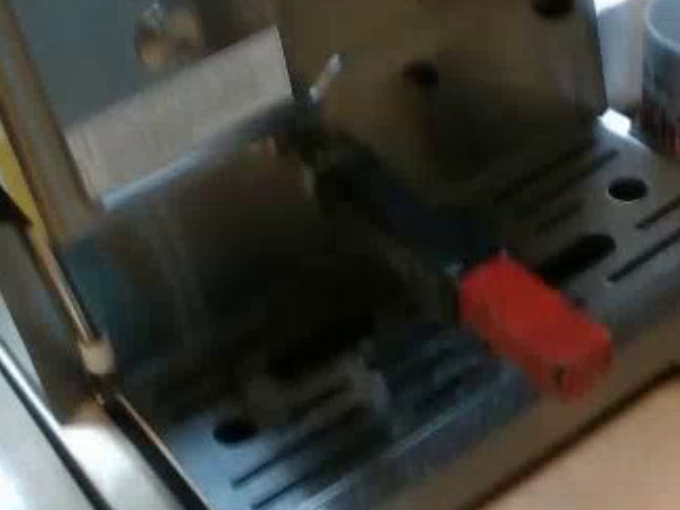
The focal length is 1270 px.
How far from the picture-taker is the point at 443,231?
39.7cm

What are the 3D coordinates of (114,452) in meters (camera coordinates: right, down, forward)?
(-0.096, 0.084, 0.540)

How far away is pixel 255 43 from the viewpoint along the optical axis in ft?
1.235

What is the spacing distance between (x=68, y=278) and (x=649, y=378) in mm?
258

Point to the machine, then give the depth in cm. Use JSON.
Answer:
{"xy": [299, 22], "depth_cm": 38.2}

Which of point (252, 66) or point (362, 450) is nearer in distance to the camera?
point (252, 66)

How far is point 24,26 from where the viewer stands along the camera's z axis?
0.328 m

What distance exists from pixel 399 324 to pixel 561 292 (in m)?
0.073

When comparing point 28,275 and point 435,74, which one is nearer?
point 28,275

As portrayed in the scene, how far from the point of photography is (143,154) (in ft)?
1.226

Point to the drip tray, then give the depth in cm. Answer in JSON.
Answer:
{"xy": [299, 473], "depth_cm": 51.2}

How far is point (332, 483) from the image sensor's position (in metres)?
0.506

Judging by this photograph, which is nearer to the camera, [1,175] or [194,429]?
[1,175]

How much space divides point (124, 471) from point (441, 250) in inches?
8.20

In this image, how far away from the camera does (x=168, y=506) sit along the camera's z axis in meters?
0.513

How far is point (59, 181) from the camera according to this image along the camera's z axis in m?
0.362

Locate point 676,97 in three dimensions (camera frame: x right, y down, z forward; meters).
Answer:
(0.171, -0.080, 0.649)

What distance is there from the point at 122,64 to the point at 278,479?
0.216m

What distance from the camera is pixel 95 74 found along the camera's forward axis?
1.144 ft
